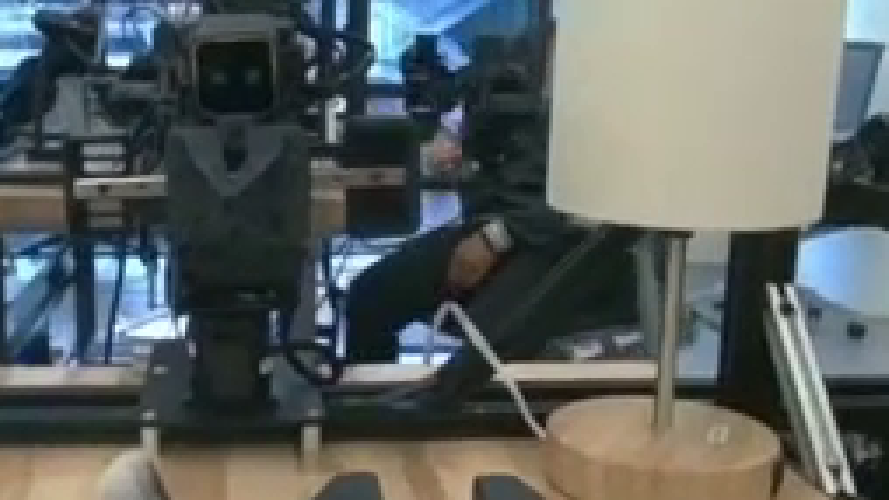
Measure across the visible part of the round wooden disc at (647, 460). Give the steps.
True span ≈ 13.6 cm
Endpoints: (549, 455), (780, 468)
Span in the image = √((780 − 549)² + (468 − 455)²) = 231 px
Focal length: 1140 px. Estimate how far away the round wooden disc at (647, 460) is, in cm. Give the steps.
Depth = focal length × true span ÷ span in the image = 1140 × 13.6 ÷ 231 = 67.1 cm
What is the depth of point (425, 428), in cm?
79.8
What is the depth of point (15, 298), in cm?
264.2
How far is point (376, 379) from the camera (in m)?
0.860
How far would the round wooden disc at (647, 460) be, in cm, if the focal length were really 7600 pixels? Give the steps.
Depth = focal length × true span ÷ span in the image = 7600 × 13.6 ÷ 231 = 447.4 cm
